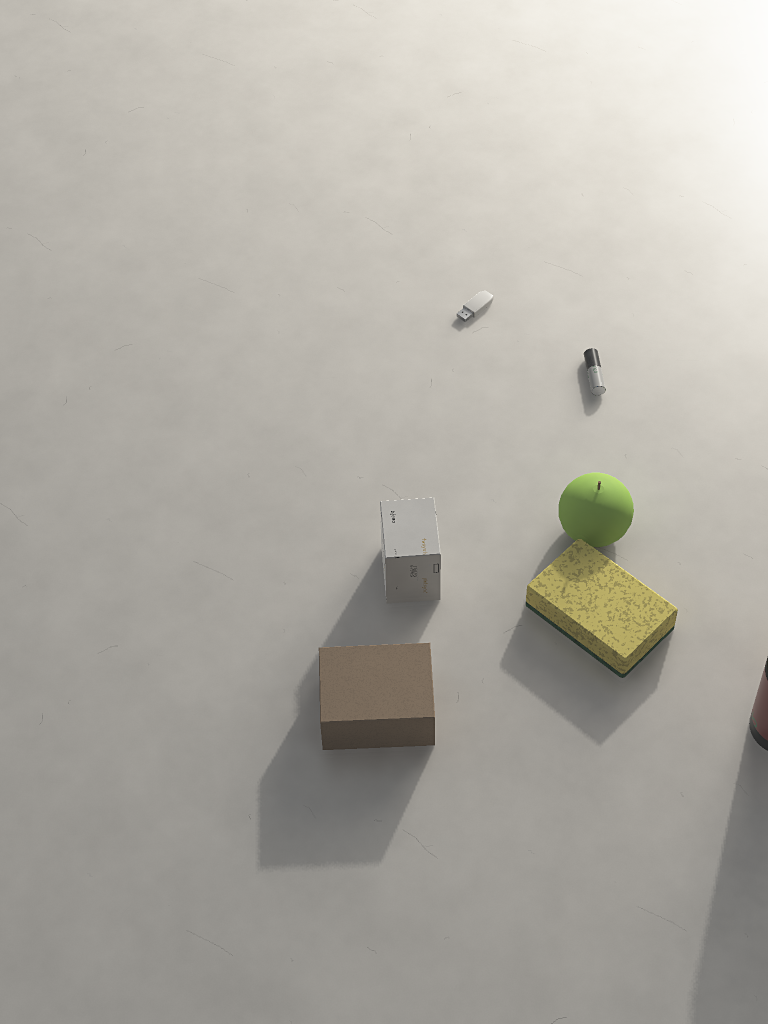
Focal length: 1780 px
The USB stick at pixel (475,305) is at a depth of 1.80 m.
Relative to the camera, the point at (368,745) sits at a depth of 1.51 m.
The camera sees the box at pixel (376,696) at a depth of 1.49 m.
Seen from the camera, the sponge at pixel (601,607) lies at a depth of 1.56 m.
